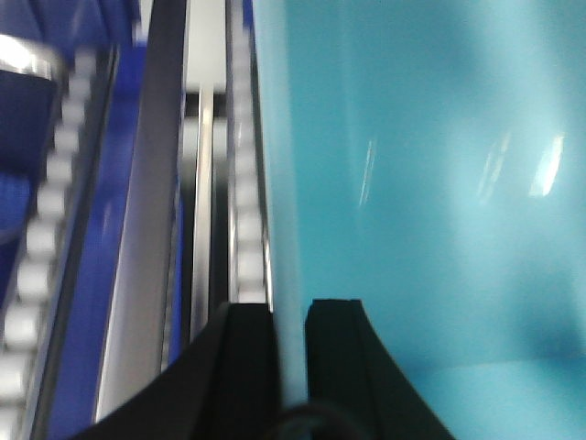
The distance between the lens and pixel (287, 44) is 24 centimeters.
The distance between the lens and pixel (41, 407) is 31 centimeters.
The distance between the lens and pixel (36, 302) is 35 centimeters.
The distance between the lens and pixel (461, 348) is 20 centimeters.
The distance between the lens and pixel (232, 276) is 38 centimeters.
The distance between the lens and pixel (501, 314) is 20 centimeters.
